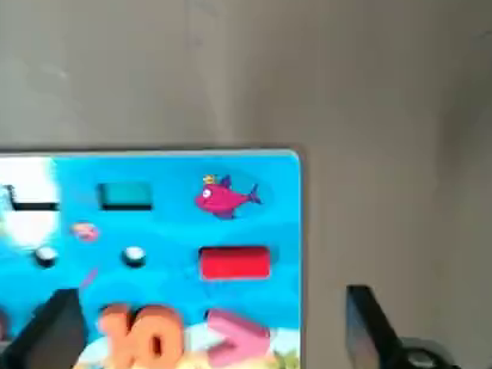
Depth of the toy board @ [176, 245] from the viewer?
23.2 cm.

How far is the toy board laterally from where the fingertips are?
Left 2.5 cm.

